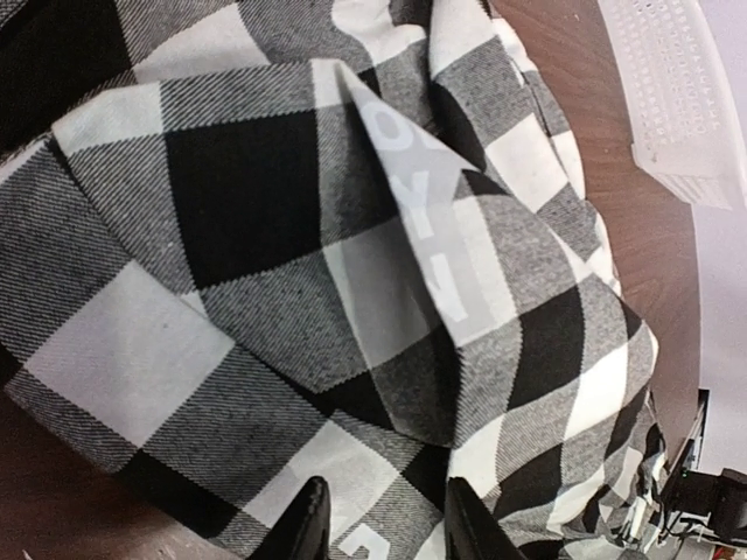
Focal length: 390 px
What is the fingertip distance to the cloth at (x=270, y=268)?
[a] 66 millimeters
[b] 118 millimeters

[a] 66 millimeters

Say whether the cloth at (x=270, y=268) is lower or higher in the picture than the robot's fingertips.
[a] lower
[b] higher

[b] higher

